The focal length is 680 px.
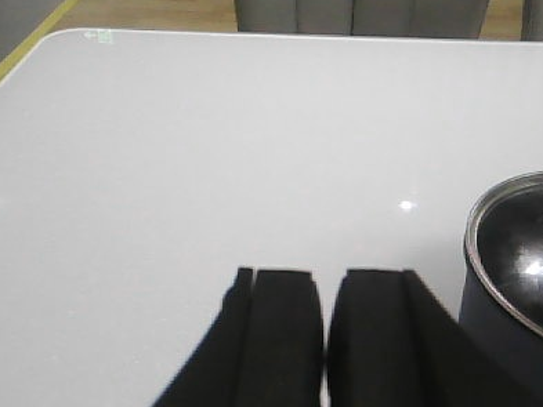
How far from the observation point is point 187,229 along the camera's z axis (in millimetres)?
549

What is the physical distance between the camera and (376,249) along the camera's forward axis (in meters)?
0.524

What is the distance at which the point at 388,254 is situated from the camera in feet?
1.699

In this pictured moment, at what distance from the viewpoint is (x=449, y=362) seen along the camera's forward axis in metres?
0.088

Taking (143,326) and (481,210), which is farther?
(143,326)

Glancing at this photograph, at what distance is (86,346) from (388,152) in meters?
0.325

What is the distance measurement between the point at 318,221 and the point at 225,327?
0.456 m

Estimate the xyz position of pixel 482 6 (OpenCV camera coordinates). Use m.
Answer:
(0.379, -0.355, 1.173)

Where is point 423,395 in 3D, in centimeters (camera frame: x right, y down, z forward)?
(2.0, 2.5, 8.8)

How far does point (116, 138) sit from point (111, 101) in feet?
0.252

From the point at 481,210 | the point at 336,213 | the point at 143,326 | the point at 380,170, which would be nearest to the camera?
the point at 481,210

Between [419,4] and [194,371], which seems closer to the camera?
[194,371]

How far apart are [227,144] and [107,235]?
6.26 inches

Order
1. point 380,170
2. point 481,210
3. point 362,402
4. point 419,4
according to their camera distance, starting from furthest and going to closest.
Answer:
point 419,4 > point 380,170 > point 481,210 > point 362,402

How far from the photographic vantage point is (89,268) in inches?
20.30

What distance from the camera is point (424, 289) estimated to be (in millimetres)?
108

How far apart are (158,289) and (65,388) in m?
0.092

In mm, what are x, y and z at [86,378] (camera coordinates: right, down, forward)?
(-111, 106, 436)

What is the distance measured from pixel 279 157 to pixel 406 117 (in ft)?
0.502

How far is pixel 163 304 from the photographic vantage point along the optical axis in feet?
1.588

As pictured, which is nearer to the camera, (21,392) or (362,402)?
(362,402)

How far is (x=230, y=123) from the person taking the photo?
2.245ft

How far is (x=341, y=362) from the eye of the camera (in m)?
0.096
